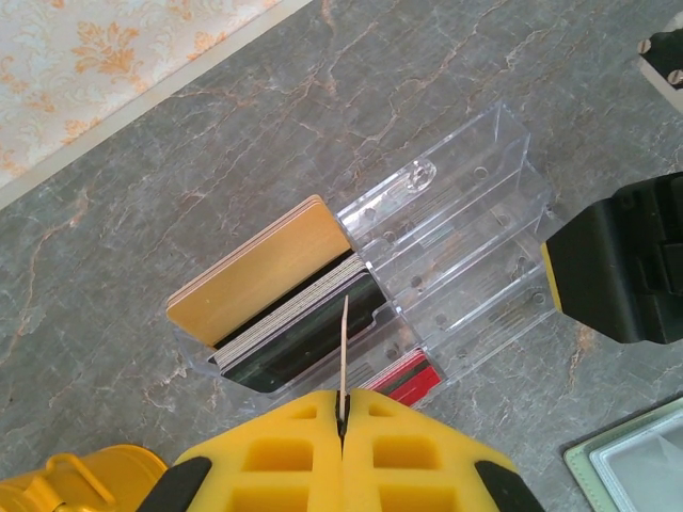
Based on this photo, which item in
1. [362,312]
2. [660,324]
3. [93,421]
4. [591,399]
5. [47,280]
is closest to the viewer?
[660,324]

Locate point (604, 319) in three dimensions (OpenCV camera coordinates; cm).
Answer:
(11.4, 2.6, 17.6)

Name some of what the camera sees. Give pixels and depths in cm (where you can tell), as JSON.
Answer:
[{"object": "tan-orange card", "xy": [268, 280], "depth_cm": 19.4}, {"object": "red card", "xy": [411, 376], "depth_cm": 23.5}, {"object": "black card", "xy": [311, 344], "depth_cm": 21.4}, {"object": "clear tray", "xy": [470, 213]}, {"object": "thin card", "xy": [344, 346]}]

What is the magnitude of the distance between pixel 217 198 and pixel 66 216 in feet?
0.46

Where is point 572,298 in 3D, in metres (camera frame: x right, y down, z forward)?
(0.109, 0.019, 0.193)

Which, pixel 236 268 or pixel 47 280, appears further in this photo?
pixel 47 280

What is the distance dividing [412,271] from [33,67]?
330mm

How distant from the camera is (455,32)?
0.33m

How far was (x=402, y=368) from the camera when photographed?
0.746ft

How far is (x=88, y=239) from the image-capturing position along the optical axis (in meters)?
0.35

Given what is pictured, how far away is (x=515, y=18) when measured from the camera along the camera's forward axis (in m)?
0.32

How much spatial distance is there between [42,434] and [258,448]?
13.19 inches

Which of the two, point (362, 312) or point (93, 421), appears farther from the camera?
point (93, 421)

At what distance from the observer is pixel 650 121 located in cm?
28.6

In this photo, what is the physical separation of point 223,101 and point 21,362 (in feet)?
0.87

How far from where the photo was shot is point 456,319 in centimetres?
27.7

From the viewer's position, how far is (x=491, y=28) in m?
0.33

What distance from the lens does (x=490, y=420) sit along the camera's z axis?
0.26 metres
